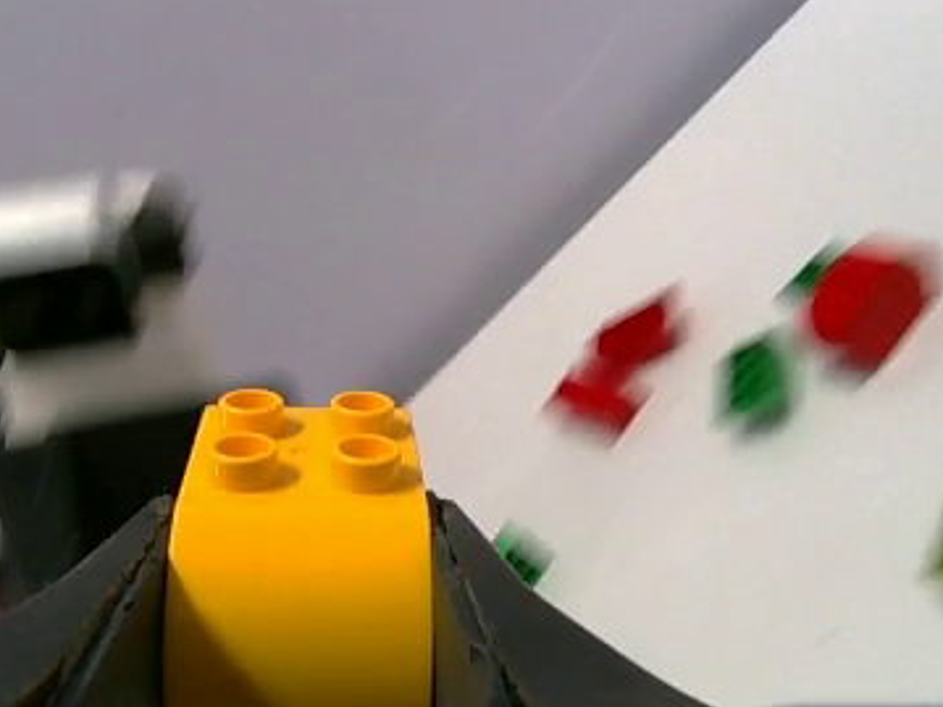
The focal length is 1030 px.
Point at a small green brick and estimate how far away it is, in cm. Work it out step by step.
Pixel: (757, 392)
Edges: (723, 382), (791, 382)
Size in the image = 791 - 723 = 68 px
True size ≈ 3.6 cm
Distance from the camera = focal length · true size / size in the image = 1030 · 3.6 / 68 = 54.5 cm
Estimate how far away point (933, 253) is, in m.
0.528
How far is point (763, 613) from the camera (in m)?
0.486
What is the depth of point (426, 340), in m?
0.918
